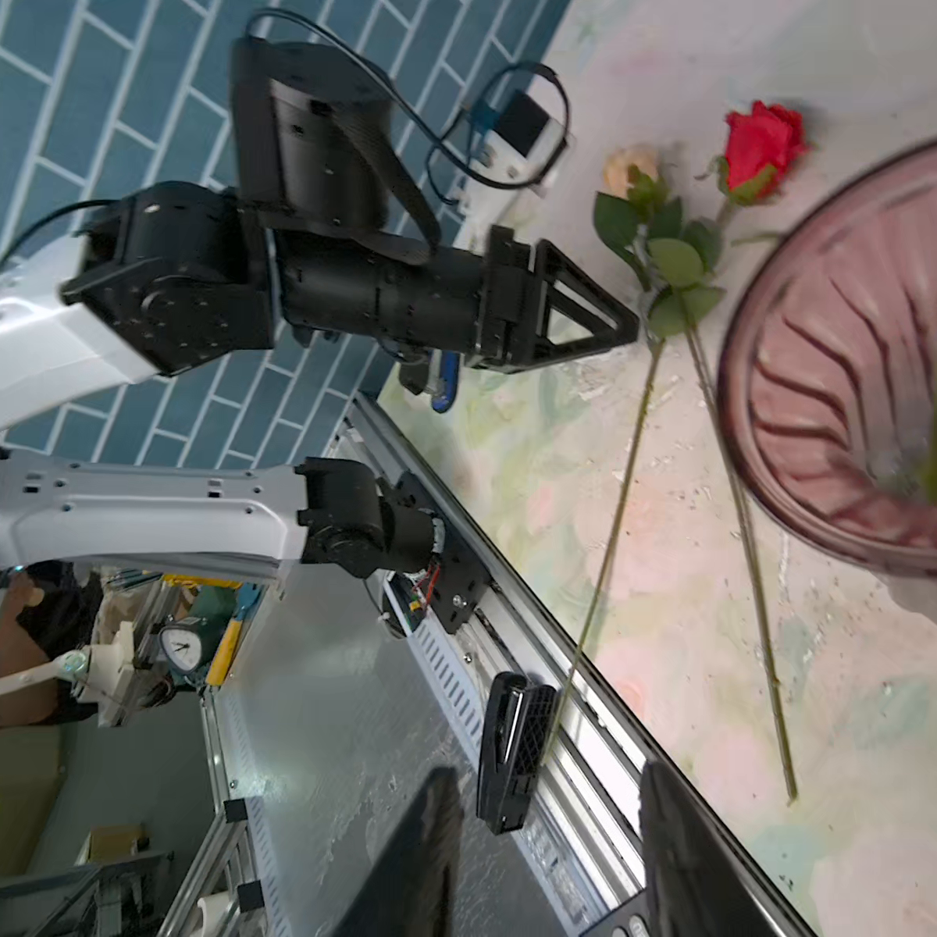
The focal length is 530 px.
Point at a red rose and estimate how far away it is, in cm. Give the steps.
Pixel: (764, 141)
Edges: (725, 149), (802, 153)
Size in pixels = sqrt((802 - 725)^2 + (153 - 149)^2) = 77 px
Actual size: about 5.2 cm
Distance = focal length * actual size / size in pixels = 530 * 5.2 / 77 = 35.8 cm
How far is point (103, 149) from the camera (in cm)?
51.0
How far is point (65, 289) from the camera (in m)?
0.231
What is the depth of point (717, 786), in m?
0.327
